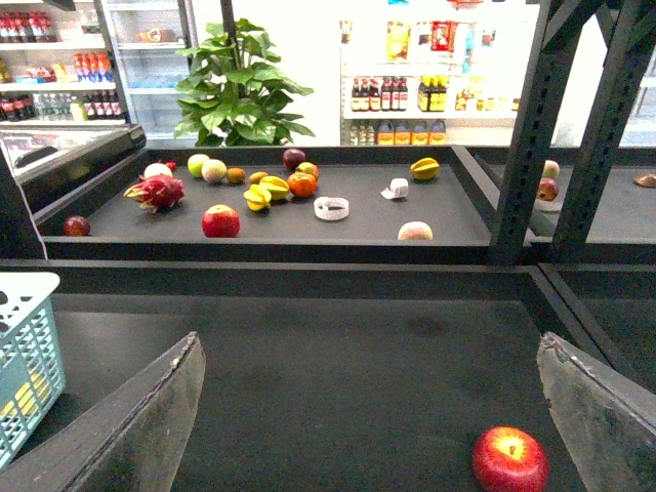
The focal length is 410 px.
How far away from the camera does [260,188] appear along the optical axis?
3.943ft

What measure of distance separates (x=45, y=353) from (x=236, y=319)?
0.995 ft

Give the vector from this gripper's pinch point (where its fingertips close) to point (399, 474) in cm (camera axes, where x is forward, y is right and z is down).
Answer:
(40.8, 8.0, 25.8)

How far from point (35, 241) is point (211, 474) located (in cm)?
64.6

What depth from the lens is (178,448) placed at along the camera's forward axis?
0.278 feet

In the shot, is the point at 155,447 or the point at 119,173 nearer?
the point at 155,447

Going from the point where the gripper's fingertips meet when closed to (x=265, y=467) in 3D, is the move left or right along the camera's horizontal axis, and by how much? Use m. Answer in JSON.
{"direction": "left", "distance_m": 0.089}

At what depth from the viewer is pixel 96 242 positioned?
2.984 feet

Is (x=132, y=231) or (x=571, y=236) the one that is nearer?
(x=571, y=236)

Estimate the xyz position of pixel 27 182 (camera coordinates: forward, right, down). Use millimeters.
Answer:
(1033, -771, -174)

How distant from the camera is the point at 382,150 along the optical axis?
1484 millimetres

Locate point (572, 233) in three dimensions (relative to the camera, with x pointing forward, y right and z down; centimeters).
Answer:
(77.9, 46.9, -3.4)

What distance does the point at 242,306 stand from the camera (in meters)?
0.801

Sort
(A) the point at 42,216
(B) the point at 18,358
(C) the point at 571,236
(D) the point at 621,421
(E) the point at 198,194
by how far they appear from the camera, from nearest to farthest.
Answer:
(D) the point at 621,421 → (B) the point at 18,358 → (C) the point at 571,236 → (A) the point at 42,216 → (E) the point at 198,194

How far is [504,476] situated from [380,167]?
1.161 m

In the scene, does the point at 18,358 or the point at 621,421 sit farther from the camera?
the point at 18,358

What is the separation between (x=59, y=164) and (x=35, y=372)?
2.645 ft

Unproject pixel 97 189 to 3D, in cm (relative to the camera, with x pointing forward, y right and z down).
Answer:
(122.5, -69.8, -18.7)

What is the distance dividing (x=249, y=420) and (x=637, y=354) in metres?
0.637

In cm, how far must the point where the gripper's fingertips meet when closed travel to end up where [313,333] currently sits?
64.5

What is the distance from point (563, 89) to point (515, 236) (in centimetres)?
26.4

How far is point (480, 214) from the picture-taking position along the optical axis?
111.8cm

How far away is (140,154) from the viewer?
4.833 feet

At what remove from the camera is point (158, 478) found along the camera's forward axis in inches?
3.11

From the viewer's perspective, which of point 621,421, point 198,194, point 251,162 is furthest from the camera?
point 251,162

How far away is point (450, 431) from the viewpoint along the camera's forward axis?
558mm

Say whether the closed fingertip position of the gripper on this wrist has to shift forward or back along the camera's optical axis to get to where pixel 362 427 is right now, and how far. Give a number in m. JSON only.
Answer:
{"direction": "forward", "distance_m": 0.468}
